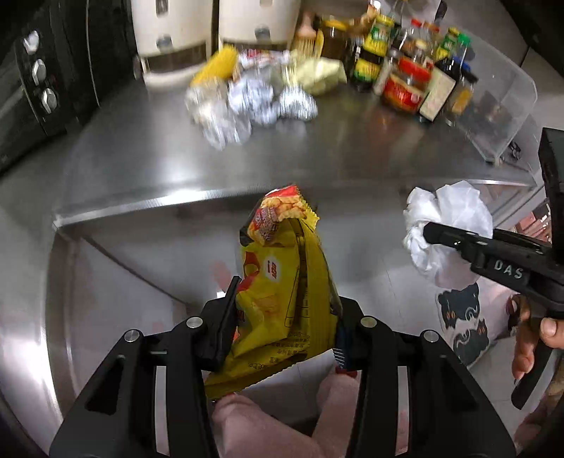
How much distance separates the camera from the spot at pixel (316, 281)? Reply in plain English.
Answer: Looks like 7.9 cm.
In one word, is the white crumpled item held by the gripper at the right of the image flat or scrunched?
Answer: Scrunched
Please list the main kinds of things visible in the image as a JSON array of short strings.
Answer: ["robotic grippers", "yellow wrapper", "white crumpled item", "metal countertop", "bottles", "jars", "clear plastic container", "crumpled foil and plastic", "human hand", "control knobs"]
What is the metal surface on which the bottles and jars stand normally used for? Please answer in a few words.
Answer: Preparing food
